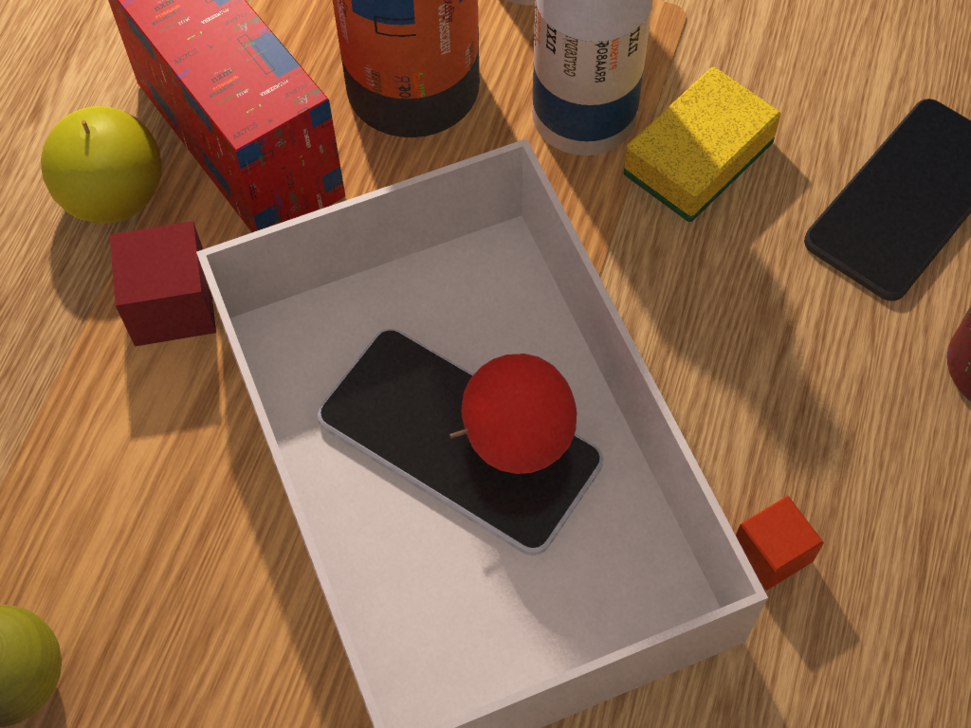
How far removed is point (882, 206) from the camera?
0.889 metres

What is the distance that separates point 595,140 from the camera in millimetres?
904

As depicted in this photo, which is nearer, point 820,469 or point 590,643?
point 590,643

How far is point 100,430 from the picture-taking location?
2.726 ft

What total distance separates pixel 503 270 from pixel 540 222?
4.1 cm

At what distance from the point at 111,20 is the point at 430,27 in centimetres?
26.4

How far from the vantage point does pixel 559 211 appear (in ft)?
2.652

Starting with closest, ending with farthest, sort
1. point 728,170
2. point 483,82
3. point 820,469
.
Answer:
1. point 820,469
2. point 728,170
3. point 483,82

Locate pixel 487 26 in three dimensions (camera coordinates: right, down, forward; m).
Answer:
(0.002, -0.228, 0.968)

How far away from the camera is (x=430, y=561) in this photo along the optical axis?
0.789m

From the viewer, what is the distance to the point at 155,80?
0.888 m

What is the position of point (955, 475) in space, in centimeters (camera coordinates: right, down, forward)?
(26.7, 6.3, 81.4)

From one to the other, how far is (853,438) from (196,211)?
0.423 metres

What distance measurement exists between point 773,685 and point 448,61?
1.347 feet

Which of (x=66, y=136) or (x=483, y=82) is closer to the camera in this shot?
(x=66, y=136)

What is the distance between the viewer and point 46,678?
727 mm

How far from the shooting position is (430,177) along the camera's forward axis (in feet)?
2.690
